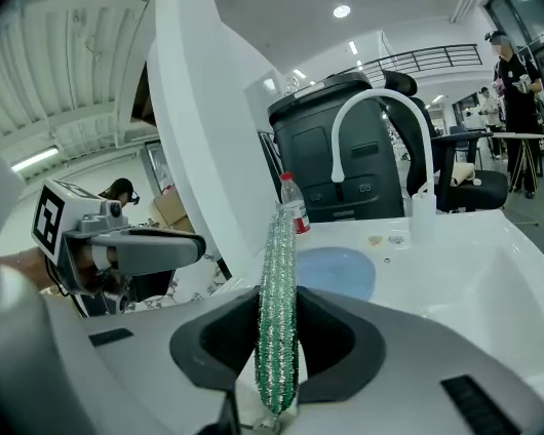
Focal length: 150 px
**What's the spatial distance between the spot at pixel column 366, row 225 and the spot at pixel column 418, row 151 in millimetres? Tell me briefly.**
approx 684 mm

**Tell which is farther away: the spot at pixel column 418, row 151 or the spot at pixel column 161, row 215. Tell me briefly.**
The spot at pixel column 161, row 215, I'd say.

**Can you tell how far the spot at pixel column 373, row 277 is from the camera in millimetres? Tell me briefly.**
Looks like 252 mm.

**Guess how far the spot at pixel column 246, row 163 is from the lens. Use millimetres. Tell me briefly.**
Close to 530 mm.

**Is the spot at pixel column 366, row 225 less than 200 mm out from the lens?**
no

